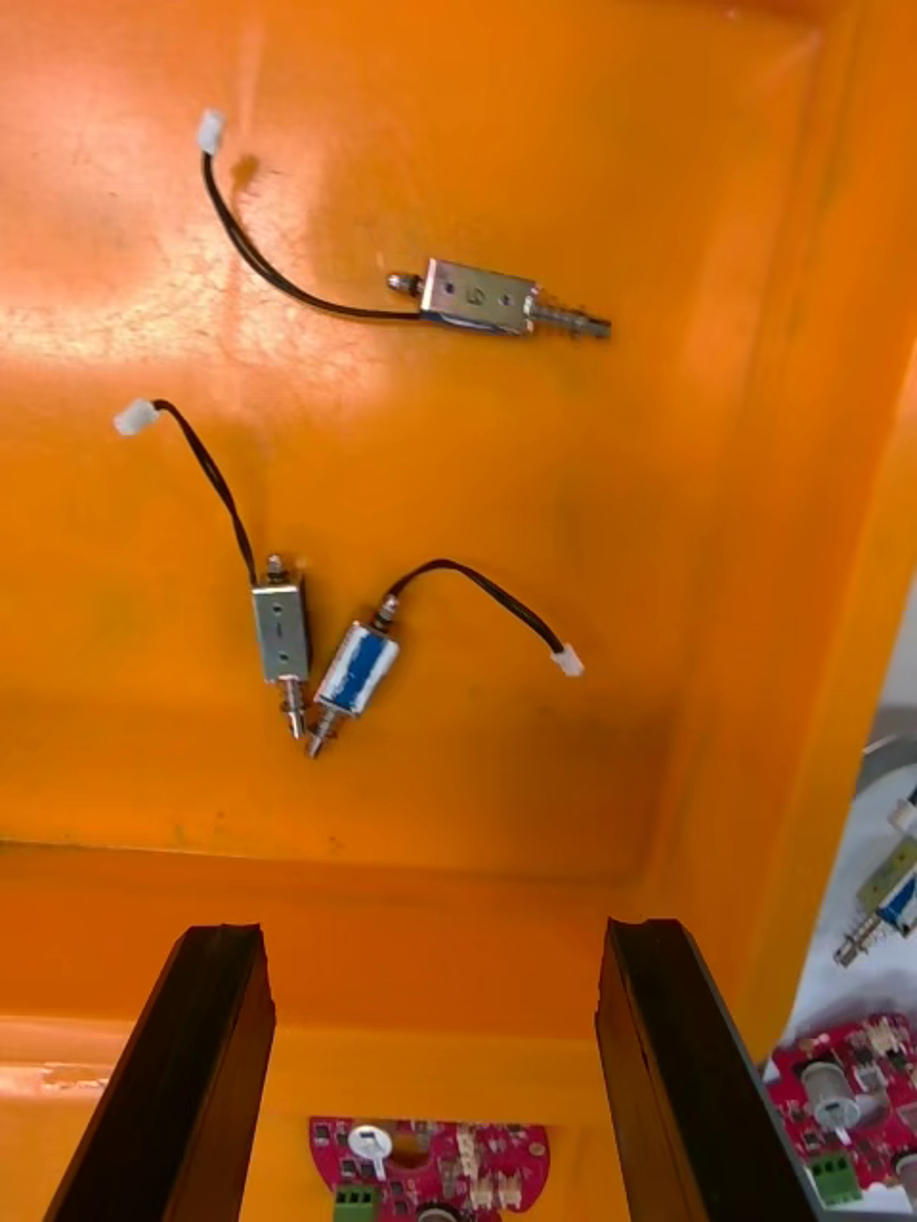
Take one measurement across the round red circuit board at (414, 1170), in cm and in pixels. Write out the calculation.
Actual size ≈ 9.0 cm
Opposite edges: (316, 1168), (549, 1175)
Apparent size = √((549 − 316)² + (1175 − 1168)²) = 233 px
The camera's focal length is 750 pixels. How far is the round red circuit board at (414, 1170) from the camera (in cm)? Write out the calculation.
Distance from the camera = focal length × actual size ÷ apparent size = 750 × 9.0 ÷ 233 = 29.0 cm
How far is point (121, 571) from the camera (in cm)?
22.6
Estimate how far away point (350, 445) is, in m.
0.22
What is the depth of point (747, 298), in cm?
21.7
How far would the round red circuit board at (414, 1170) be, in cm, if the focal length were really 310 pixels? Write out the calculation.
Distance from the camera = focal length × actual size ÷ apparent size = 310 × 9.0 ÷ 233 = 12.0 cm
